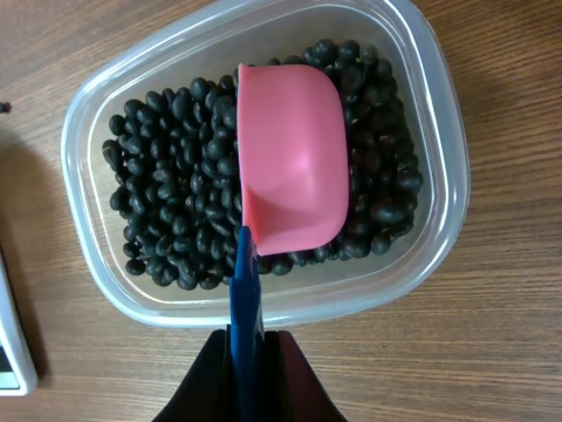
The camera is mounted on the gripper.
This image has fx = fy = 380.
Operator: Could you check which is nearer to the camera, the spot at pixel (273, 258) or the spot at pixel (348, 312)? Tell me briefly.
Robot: Closer: the spot at pixel (348, 312)
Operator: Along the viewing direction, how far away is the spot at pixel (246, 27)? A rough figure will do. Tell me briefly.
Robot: I'd say 0.14 m.
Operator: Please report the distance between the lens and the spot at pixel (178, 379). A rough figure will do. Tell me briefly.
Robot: Roughly 0.26 m.
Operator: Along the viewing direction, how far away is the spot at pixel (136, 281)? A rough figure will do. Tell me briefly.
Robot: That's 0.17 m.
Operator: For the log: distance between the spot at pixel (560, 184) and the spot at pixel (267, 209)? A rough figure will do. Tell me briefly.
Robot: 0.13 m
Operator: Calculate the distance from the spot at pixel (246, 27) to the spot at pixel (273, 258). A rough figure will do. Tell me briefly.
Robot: About 0.09 m, straight-line.
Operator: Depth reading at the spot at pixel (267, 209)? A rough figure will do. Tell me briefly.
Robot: Around 0.13 m.
